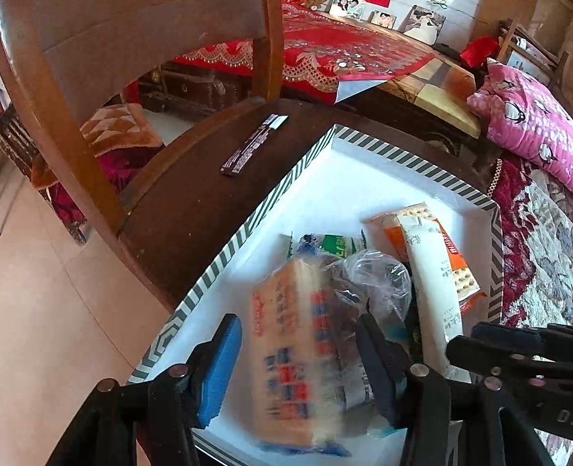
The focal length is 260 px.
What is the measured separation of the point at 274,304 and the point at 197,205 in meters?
0.16

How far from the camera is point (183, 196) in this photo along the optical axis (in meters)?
0.26

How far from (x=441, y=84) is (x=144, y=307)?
103.6 centimetres

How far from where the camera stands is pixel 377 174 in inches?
11.51

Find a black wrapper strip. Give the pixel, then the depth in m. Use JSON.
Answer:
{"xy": [254, 144], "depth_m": 0.308}

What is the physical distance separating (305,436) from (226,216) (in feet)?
0.66

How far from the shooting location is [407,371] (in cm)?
7.0

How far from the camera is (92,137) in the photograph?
1.753 ft

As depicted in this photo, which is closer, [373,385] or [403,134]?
[373,385]

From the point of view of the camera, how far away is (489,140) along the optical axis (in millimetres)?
406

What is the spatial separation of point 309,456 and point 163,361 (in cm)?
12.1

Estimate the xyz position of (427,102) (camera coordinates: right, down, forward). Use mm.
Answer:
(299, -290, 456)

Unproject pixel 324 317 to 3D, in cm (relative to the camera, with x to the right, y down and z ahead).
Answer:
(2.0, 4.5, 13.2)

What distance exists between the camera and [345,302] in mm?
143

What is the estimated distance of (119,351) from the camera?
53.7 centimetres

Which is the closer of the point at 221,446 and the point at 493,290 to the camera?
the point at 221,446

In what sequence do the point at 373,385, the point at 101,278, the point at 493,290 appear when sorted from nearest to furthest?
the point at 373,385, the point at 493,290, the point at 101,278

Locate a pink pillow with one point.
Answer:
(546, 136)

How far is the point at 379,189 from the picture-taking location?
0.28 metres

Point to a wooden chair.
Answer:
[89, 72]
